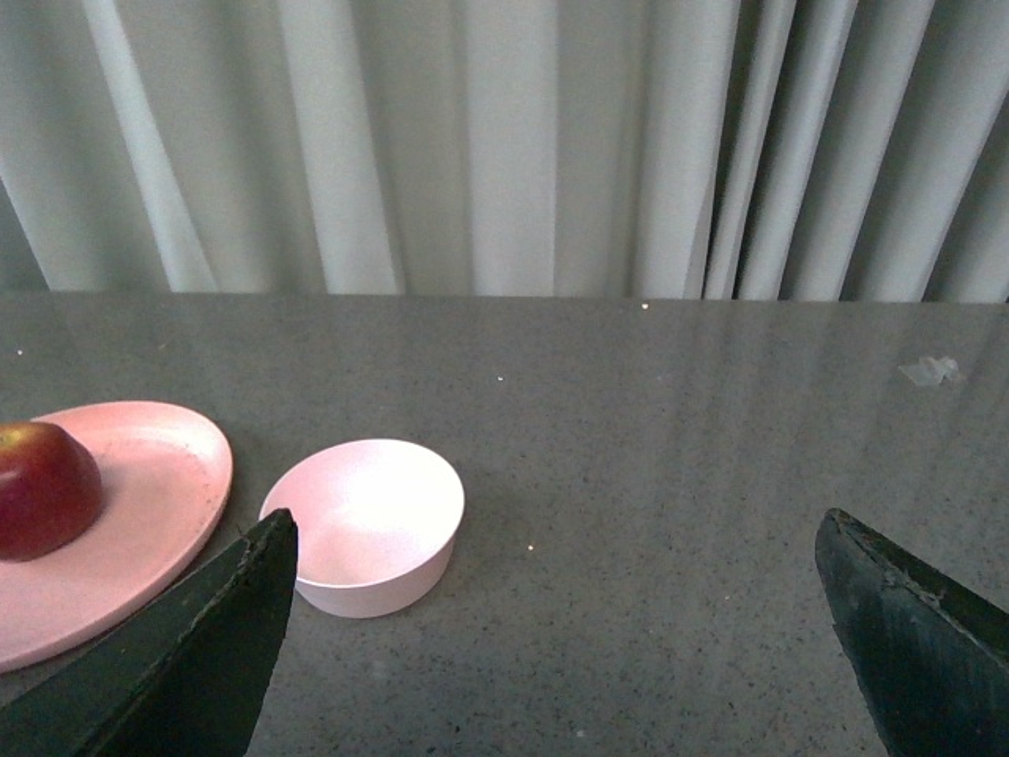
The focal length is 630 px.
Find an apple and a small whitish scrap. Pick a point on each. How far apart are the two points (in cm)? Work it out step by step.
Apple: at (51, 480), depth ≈ 38.9 cm
Small whitish scrap: at (930, 371), depth ≈ 59.7 cm
Difference across the image ≈ 69.7 cm
Depth difference = 59.7 - 38.9 = 20.8 cm
Total distance = sqrt(difference across the image^2 + depth difference^2) = sqrt(69.7^2 + 20.8^2) = 72.7 cm
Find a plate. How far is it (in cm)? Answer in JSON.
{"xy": [163, 456], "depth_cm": 48.8}
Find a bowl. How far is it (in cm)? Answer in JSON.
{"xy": [372, 503], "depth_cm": 44.2}
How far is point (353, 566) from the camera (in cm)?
39.4
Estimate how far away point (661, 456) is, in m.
0.490
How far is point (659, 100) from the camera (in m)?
0.599
